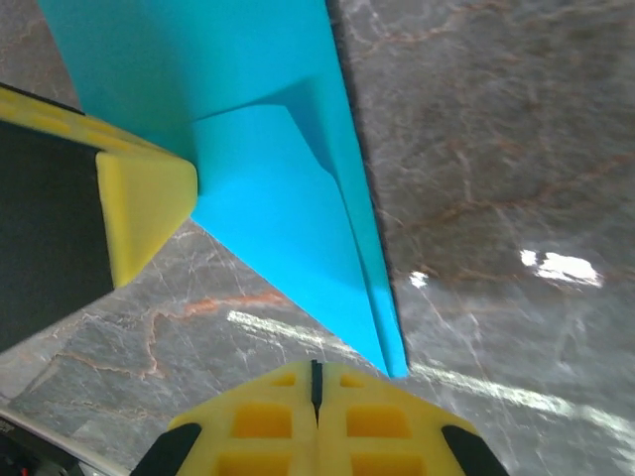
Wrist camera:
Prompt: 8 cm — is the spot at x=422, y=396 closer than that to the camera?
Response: Nope.

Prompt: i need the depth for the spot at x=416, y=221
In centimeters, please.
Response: 10.0 cm.

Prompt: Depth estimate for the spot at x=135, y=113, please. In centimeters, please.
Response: 12.2 cm.

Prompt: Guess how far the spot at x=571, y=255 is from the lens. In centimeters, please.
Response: 8.8 cm.

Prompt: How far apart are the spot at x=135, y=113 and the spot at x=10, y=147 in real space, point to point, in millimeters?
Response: 54 mm.

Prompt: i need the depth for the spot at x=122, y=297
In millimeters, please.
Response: 175 mm.

